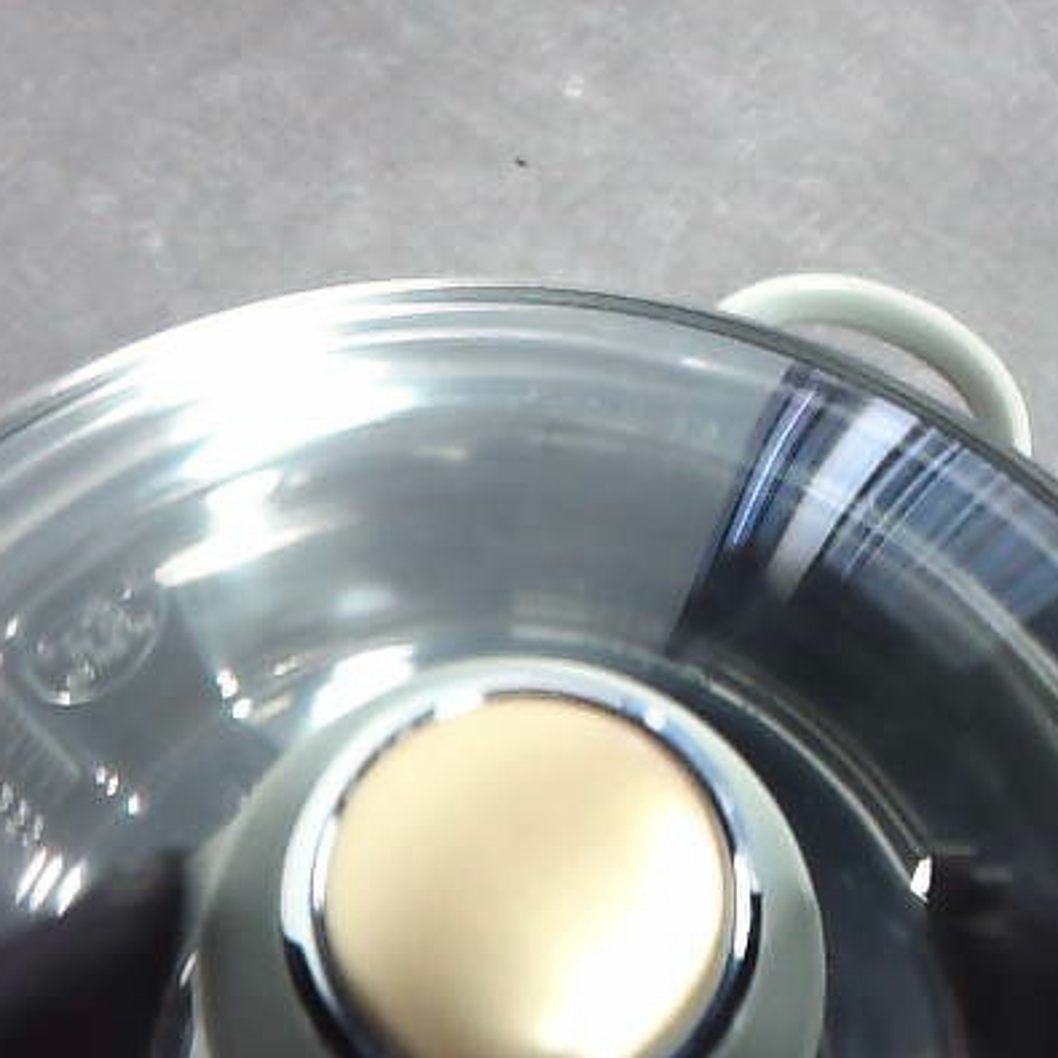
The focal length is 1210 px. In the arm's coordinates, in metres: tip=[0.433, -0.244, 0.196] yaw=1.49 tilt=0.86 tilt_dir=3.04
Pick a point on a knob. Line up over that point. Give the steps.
Knob: at (523, 909)
Going straight down, the gripper lands at: (560, 879)
Gap right in the image ≈ -0.004 m
Gap up in the image ≈ -0.006 m
Image right, in the arm's axes = (cos(yaw), sin(yaw)) = (cos(1.49), sin(1.49)) = (0.081, 0.997)
Image up, in the arm's axes = (-sin(yaw), cos(yaw)) = (-0.997, 0.081)
Move = gap right × image right + gap up × image up = -0.004 × (0.081, 0.997) + (-0.006) × (-0.997, 0.081) = (0.006, -0.004) m
Goal = tip + move = (0.433, -0.244) + (0.006, -0.004) = (0.439, -0.248) m
Distance to move = √(0.006² + (-0.004)²) = 0.007 m
Lined up before moving (within 0.02 m)? 0.007 < 0.02, so yes
